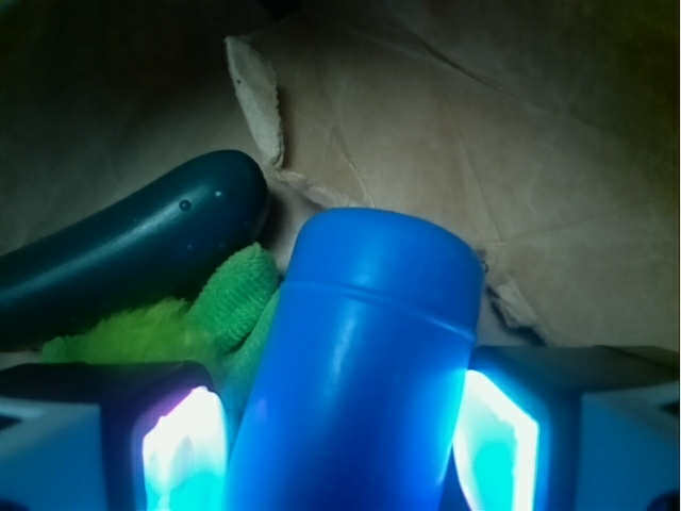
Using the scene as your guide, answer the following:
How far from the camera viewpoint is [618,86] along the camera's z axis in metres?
0.072

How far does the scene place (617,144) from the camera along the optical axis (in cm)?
7.5

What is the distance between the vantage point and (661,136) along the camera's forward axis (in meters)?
0.071

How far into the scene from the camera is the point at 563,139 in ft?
0.253

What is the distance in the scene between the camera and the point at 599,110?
2.96 inches

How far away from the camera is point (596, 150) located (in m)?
0.075

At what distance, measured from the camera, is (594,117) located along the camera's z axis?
0.250ft

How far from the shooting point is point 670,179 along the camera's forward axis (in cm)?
7.0
